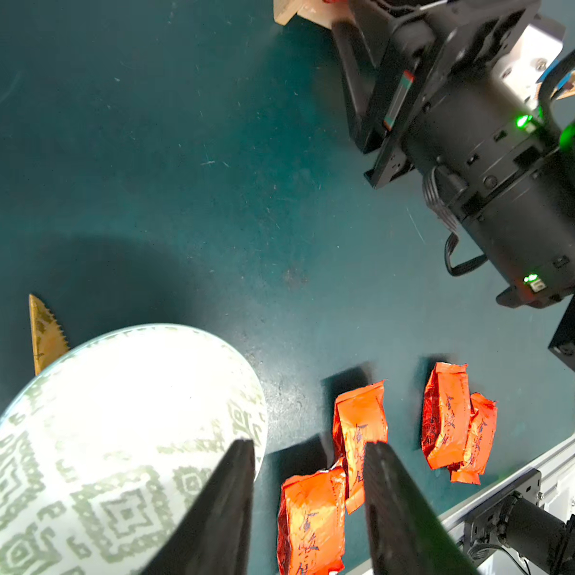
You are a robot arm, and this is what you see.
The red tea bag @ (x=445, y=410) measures 5 cm across.
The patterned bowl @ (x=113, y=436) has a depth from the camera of 18 cm.
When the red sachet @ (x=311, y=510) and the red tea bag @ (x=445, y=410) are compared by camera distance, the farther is the red tea bag.
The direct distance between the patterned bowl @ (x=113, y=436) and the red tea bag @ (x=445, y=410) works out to 29 cm.
